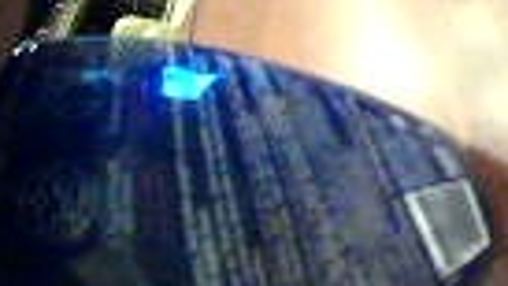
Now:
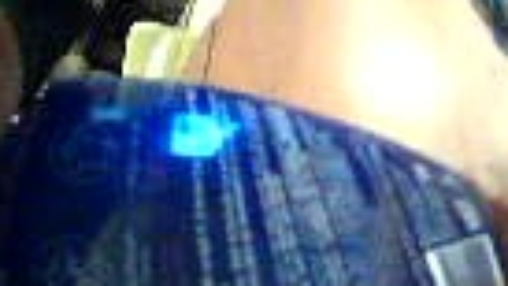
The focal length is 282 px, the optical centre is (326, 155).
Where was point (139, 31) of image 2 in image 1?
[123, 25]
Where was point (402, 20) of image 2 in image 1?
out of view
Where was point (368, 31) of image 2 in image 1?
out of view
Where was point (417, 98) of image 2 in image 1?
[359, 18]
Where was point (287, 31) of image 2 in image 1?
out of view
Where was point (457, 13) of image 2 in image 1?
out of view
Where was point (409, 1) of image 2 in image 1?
out of view
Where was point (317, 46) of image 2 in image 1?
out of view
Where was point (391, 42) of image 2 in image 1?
out of view
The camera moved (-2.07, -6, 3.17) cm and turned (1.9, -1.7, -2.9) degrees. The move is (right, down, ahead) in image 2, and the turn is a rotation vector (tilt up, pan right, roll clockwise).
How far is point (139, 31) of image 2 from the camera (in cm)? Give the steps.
Same point in image 1: (123, 25)
Lens distortion: too large to triangulate
Depth ≈ 149.9 cm
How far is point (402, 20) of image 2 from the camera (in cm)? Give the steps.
Same point in image 1: out of view, so can't triangulate
Depth ≈ 18.4 cm
